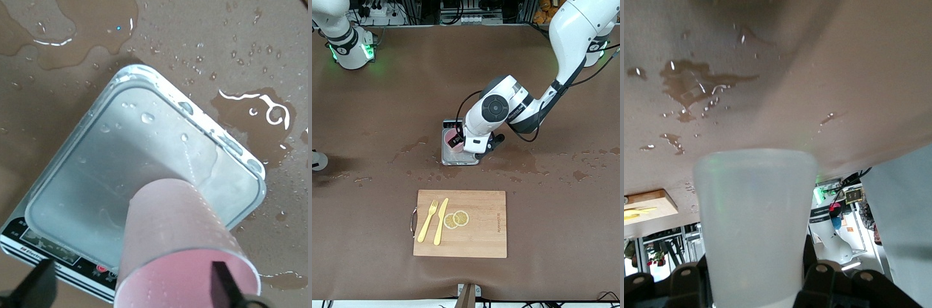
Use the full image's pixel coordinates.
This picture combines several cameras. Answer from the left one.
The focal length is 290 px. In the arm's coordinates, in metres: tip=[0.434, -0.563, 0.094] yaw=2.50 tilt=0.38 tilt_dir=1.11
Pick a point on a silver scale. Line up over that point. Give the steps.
Silver scale: at (98, 190)
Where the gripper would land: (133, 279)
Gap right in the image ≈ -0.024 m
Gap up in the image ≈ 0.022 m
Image right, in the arm's axes = (cos(yaw), sin(yaw)) = (cos(2.50), sin(2.50)) = (-0.801, 0.598)
Image up, in the arm's axes = (-sin(yaw), cos(yaw)) = (-0.598, -0.801)
Move = gap right × image right + gap up × image up = -0.024 × (-0.801, 0.598) + 0.022 × (-0.598, -0.801) = (0.006, -0.032) m
Goal = tip + move = (0.434, -0.563) + (0.006, -0.032) = (0.440, -0.595) m
Length of the move = √(0.006² + (-0.032)²) = 0.033 m
Lined up already (within 0.02 m)? 0.033 ≥ 0.02, so no
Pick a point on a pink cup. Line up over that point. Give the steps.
Pink cup: at (179, 264)
Where the gripper would land: (133, 279)
Gap right in the image ≈ 0.030 m
Gap up in the image ≈ -0.008 m (as if seen from straight overhead; perspective puts the point's pixel above the landing spot)
Image right, in the arm's axes = (cos(yaw), sin(yaw)) = (cos(2.50), sin(2.50)) = (-0.801, 0.598)
Image up, in the arm's axes = (-sin(yaw), cos(yaw)) = (-0.598, -0.801)
Move = gap right × image right + gap up × image up = 0.030 × (-0.801, 0.598) + (-0.008) × (-0.598, -0.801) = (-0.019, 0.024) m
Goal = tip + move = (0.434, -0.563) + (-0.019, 0.024) = (0.415, -0.539) m
Length of the move = √((-0.019)² + 0.024²) = 0.031 m
Lined up already (within 0.02 m)? 0.031 ≥ 0.02, so no
